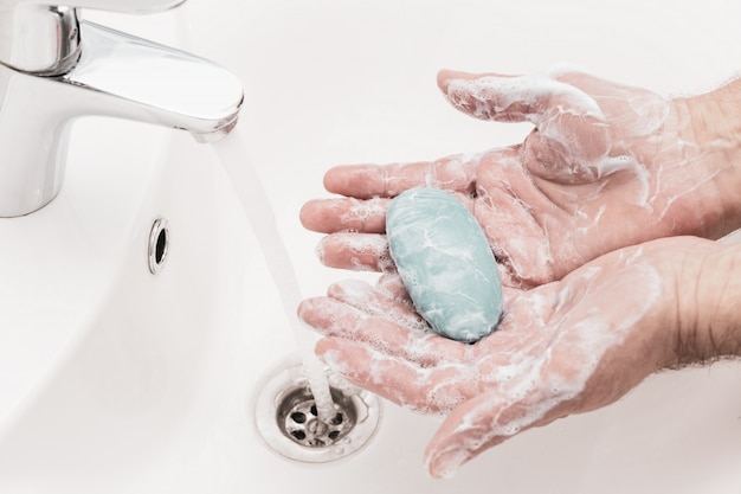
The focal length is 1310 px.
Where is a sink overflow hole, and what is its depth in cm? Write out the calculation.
Pixel: (159, 245)
Opposite edges: (155, 274), (161, 218)
Apparent size = √((161 - 155)² + (274 - 218)²) = 56 px
Physical size ≈ 3.0 cm
Distance = focal length · physical size / apparent size = 1310 · 3.0 / 56 = 70.2 cm
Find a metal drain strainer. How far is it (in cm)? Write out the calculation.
Pixel: (304, 423)
Opposite edges: (256, 409), (375, 428)
Apparent size = √((375 - 256)² + (428 - 409)²) = 121 px
Physical size ≈ 7.0 cm
Distance = focal length · physical size / apparent size = 1310 · 7.0 / 121 = 75.8 cm
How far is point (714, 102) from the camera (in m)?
0.76
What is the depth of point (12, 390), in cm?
61.1
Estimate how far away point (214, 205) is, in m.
0.79
